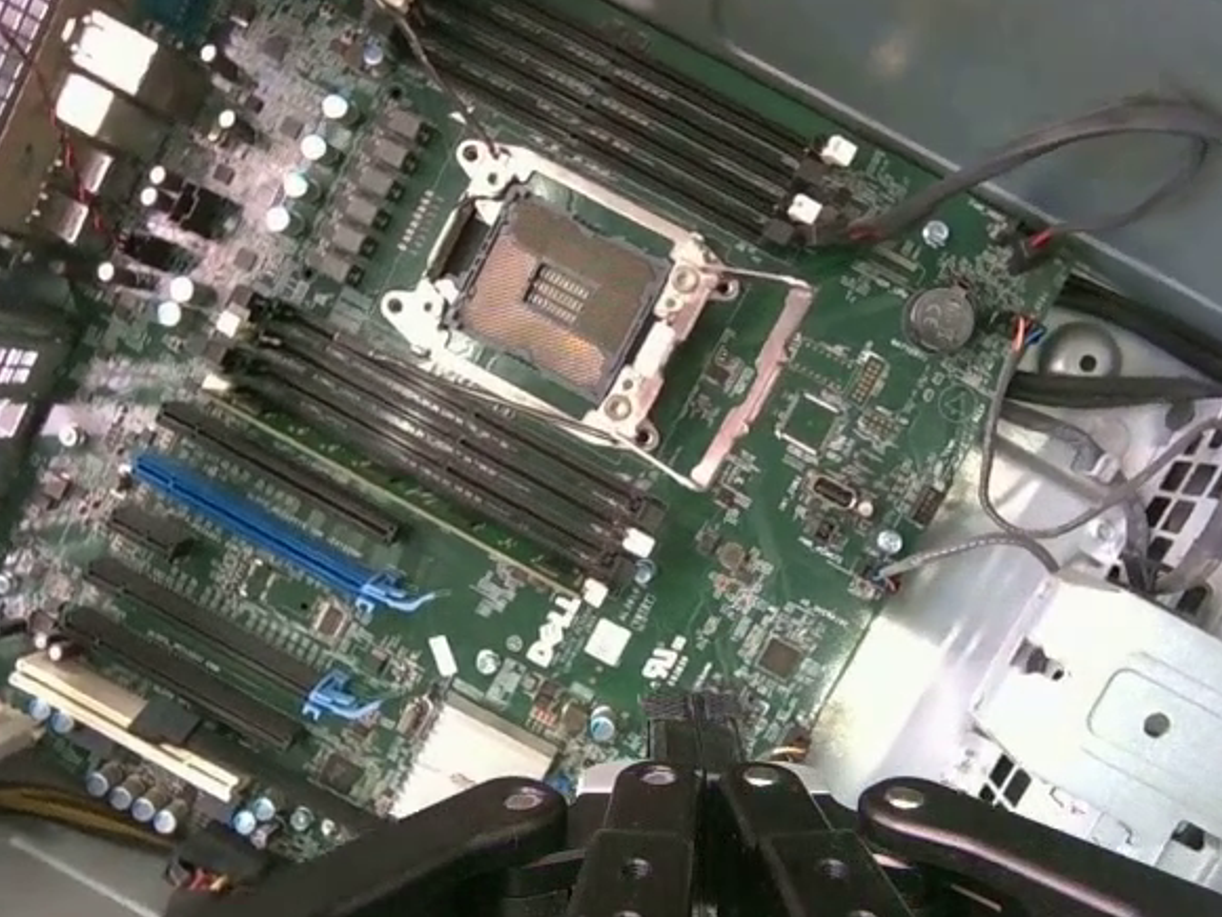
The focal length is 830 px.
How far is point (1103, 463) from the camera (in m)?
0.281
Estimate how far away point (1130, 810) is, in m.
0.196
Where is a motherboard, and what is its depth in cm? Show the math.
Pixel: (482, 436)
Edges: (226, 826), (634, 19)
Size in pixels = sqrt((634 - 226)^2 + (826 - 19)^2) = 904 px
Actual size ≈ 30.8 cm
Depth = focal length * actual size / size in pixels = 830 * 30.8 / 904 = 28.3 cm
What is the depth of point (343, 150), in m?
0.275
